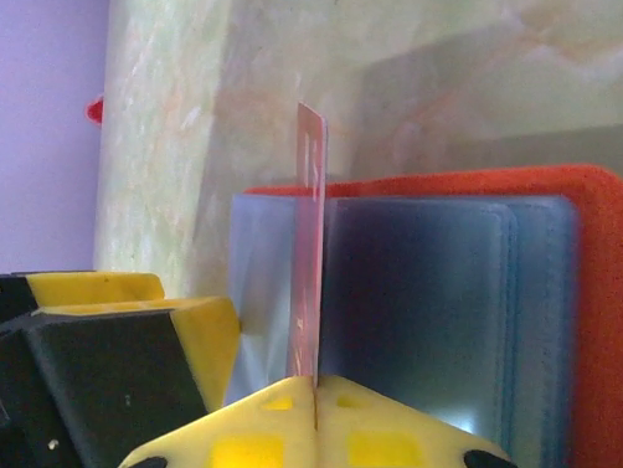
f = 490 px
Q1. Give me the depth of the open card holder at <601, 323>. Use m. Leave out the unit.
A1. 0.075

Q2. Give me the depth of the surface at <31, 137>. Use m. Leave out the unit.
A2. 0.550

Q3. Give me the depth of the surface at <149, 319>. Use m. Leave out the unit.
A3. 0.134

